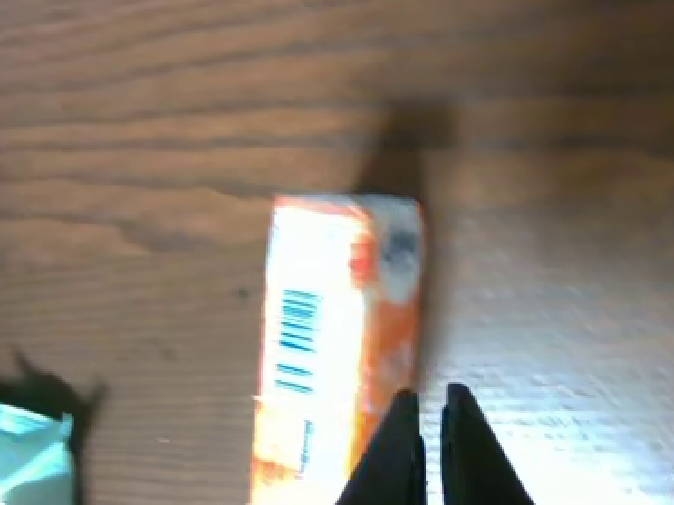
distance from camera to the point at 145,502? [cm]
22.8 cm.
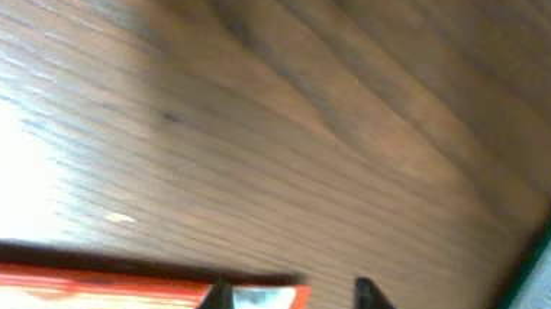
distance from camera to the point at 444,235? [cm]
20.8 cm.
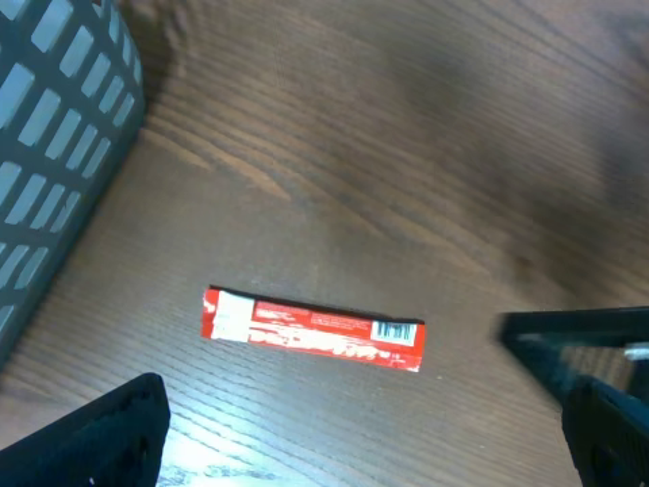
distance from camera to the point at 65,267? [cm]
32.2 cm.
